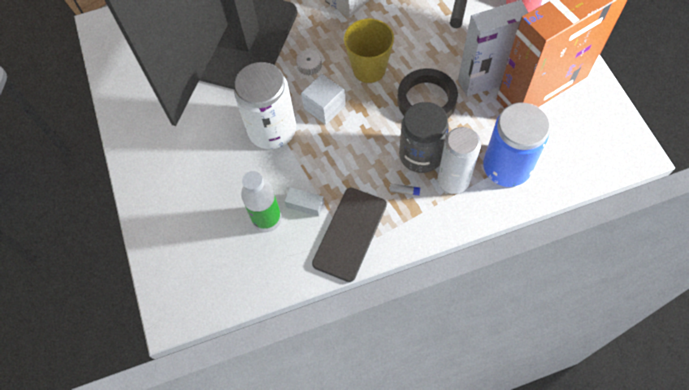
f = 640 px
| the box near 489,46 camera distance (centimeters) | 103.8 |
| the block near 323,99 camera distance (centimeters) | 110.2 |
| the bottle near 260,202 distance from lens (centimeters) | 96.4 |
